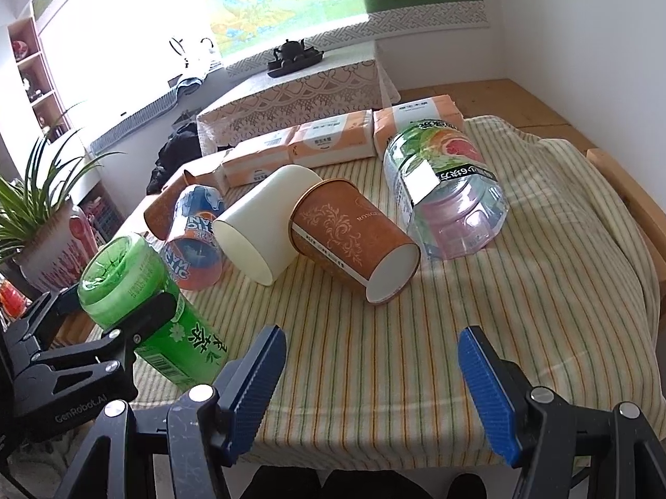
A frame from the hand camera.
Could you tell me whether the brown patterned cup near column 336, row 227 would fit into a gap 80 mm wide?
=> yes
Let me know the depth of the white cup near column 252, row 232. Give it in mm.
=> 236 mm
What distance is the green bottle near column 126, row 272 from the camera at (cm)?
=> 15 cm
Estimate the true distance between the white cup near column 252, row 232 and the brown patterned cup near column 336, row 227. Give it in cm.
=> 7 cm
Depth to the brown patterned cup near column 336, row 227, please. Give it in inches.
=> 9 in
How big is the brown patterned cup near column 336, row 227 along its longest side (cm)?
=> 10 cm
